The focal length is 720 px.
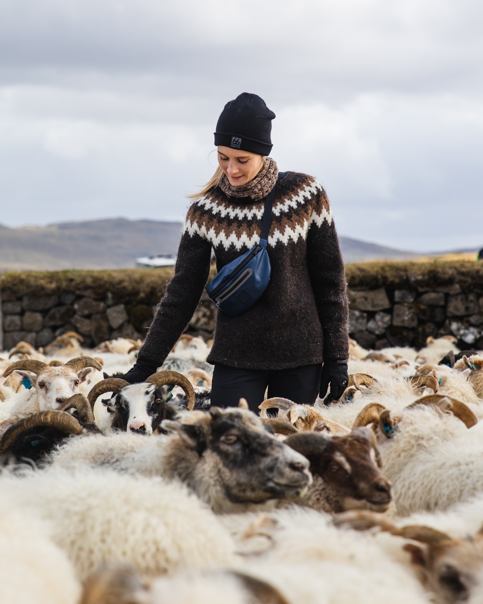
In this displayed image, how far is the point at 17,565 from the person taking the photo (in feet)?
6.65

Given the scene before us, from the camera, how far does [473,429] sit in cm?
427

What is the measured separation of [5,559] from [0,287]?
1367cm

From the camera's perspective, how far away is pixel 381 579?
86.5 inches

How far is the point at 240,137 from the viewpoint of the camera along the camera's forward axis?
4149 mm

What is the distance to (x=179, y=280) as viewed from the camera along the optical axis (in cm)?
451

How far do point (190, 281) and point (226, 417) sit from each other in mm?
1505

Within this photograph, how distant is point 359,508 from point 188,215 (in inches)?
85.2

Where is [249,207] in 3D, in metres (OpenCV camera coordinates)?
(0.05, -0.56, 4.29)

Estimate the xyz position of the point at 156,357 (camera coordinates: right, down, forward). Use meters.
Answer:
(-0.53, 0.35, 4.52)

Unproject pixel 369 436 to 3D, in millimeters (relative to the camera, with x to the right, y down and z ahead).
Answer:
(603, 634, 3395)

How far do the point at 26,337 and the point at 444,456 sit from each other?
12348 millimetres

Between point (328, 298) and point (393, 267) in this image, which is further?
point (393, 267)

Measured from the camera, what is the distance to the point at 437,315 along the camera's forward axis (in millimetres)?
14919

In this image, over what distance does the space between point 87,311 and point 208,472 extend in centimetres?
1237

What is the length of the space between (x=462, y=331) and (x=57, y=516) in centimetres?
1335

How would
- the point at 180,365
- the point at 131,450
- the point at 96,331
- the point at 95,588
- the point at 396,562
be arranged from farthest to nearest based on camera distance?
the point at 96,331
the point at 180,365
the point at 131,450
the point at 396,562
the point at 95,588

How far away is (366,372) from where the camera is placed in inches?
303

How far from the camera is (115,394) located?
198 inches

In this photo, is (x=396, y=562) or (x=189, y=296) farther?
(x=189, y=296)

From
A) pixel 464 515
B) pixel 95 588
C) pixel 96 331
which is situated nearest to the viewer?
pixel 95 588

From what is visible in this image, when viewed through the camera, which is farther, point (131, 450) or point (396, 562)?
point (131, 450)

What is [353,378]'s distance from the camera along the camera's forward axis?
644cm
